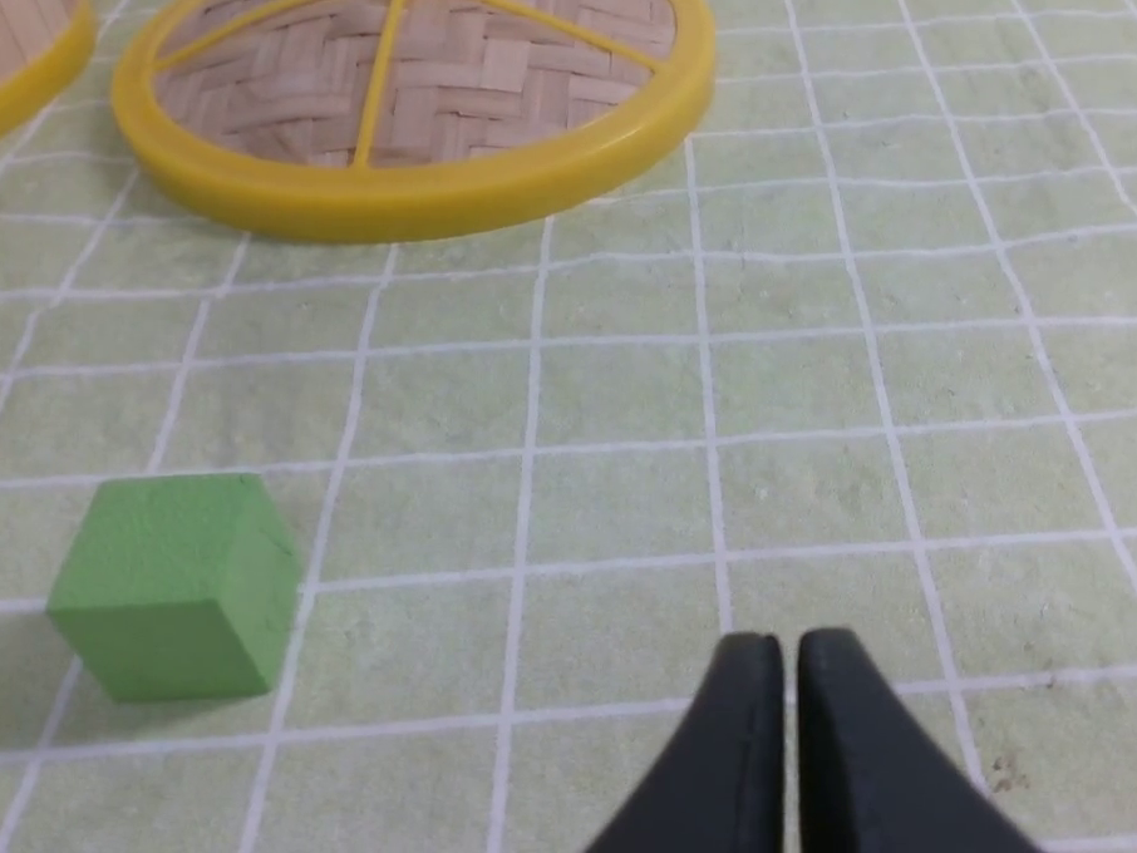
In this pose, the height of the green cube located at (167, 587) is 3.5 cm.
